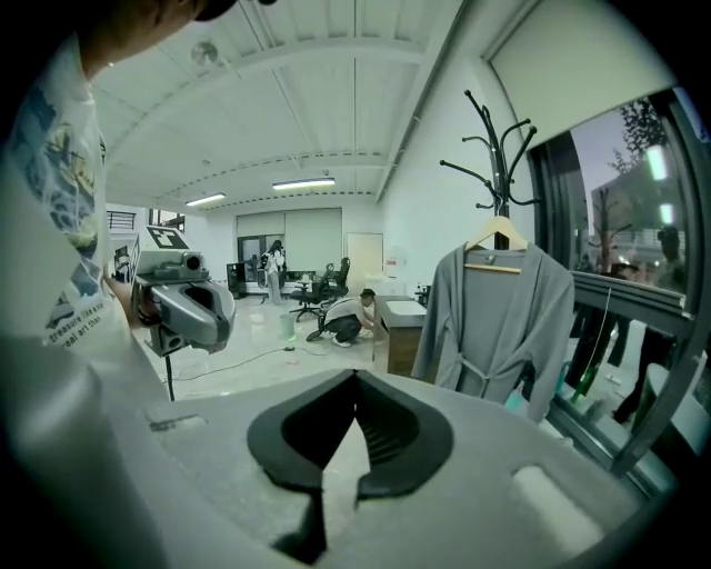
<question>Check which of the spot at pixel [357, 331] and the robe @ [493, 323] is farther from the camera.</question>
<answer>The spot at pixel [357, 331]</answer>
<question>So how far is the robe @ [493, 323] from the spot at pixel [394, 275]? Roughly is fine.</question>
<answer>Roughly 1.9 m</answer>
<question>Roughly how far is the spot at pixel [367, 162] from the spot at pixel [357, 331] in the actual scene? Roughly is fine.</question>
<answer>Roughly 2.7 m</answer>
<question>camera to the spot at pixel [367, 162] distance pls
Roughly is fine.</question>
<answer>Roughly 2.5 m</answer>
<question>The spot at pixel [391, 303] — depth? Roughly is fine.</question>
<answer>Roughly 1.4 m</answer>
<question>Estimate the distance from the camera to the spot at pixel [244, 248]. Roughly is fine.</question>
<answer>Roughly 4.3 m</answer>
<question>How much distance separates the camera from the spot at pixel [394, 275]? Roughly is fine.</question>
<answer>Roughly 2.3 m</answer>
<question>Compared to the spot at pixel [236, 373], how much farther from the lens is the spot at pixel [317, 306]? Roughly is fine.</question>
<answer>Roughly 2.0 m</answer>
